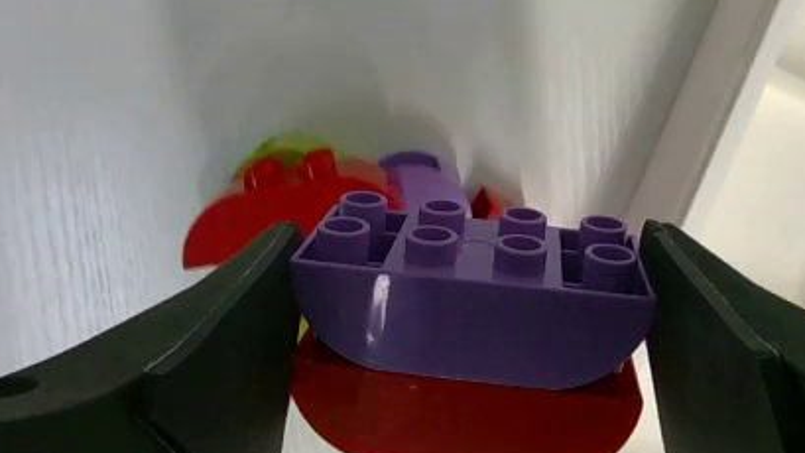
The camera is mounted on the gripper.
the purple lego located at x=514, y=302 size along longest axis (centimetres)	6.0
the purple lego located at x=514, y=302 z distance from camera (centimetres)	12.8
